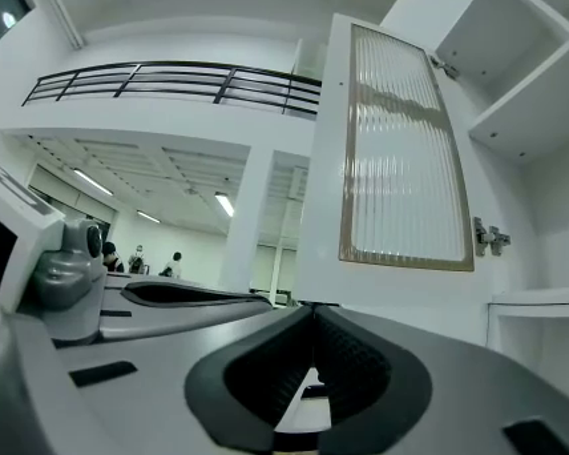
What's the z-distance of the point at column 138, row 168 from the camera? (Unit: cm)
306.5
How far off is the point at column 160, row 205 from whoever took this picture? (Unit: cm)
434.3
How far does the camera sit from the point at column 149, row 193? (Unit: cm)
388.2
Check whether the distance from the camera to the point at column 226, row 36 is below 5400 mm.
yes
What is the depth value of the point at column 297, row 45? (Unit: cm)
259.9
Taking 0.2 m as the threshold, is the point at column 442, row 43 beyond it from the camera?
yes
